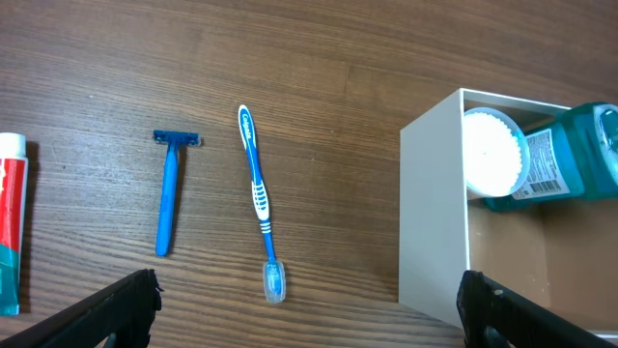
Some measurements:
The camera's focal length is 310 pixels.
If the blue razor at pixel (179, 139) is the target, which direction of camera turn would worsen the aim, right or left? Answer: right
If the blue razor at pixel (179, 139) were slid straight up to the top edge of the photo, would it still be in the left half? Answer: yes
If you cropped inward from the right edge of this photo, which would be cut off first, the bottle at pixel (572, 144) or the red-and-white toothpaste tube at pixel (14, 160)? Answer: the bottle
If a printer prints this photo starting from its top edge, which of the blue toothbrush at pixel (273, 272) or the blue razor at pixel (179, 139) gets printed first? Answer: the blue razor
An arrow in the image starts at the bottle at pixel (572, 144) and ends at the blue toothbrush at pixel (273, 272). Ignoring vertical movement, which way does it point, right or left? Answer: left
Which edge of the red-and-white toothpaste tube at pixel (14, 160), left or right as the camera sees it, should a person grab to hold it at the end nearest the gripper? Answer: right
